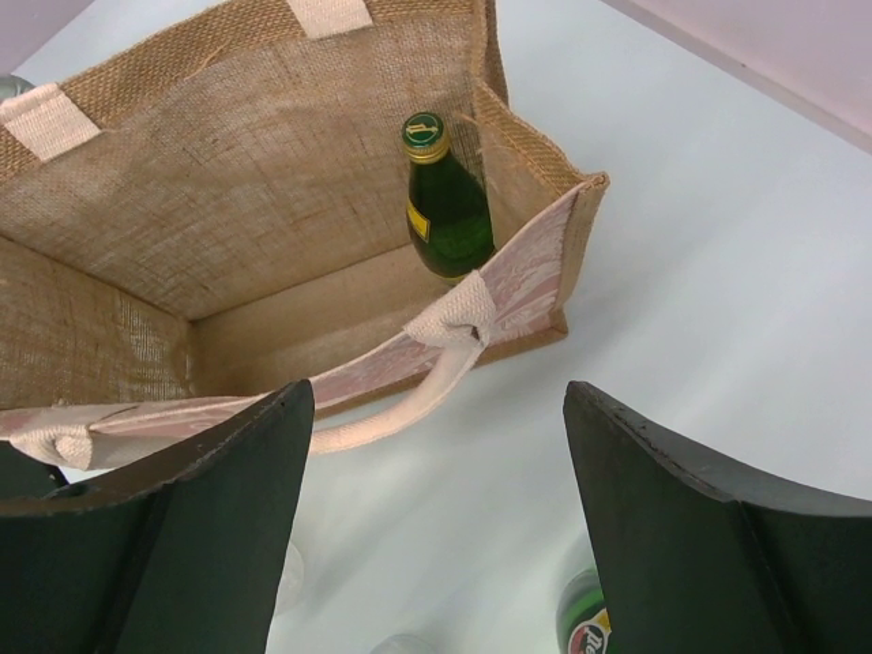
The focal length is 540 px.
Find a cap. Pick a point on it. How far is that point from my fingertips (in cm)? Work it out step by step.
Where the fingertips would meet: at (437, 390), depth ≈ 14.9 cm
Cap: at (425, 135), depth ≈ 31.1 cm
Forward = object depth - fingertip depth = 31.1 - 14.9 = 16.2 cm
Right of the fingertips ≈ -0.8 cm
Down from the fingertips ≈ -13.0 cm
Distance = √(forward² + right² + down²) = √(16.2² + (-0.8)² + (-13.0)²) = 20.8 cm
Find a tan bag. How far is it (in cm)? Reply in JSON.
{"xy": [205, 237], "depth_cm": 42.0}
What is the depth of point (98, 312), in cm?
37.2
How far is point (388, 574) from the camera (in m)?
0.421
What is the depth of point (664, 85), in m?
0.500
